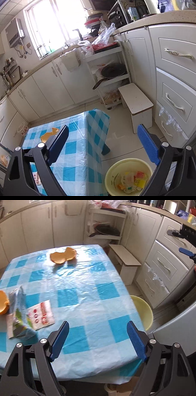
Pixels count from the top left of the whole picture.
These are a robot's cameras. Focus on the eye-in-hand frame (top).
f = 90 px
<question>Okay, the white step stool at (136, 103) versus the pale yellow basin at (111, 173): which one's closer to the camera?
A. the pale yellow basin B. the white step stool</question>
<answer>A.</answer>
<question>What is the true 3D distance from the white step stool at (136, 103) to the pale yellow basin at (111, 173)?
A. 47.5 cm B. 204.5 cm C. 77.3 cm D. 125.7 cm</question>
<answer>A.</answer>
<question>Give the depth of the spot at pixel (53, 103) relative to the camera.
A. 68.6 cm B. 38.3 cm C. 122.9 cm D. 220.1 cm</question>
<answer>C.</answer>
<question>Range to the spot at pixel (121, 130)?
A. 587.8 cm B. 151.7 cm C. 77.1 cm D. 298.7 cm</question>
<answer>C.</answer>
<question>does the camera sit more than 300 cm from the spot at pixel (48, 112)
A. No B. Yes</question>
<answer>A.</answer>
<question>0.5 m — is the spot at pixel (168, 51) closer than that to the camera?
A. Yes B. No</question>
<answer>A.</answer>
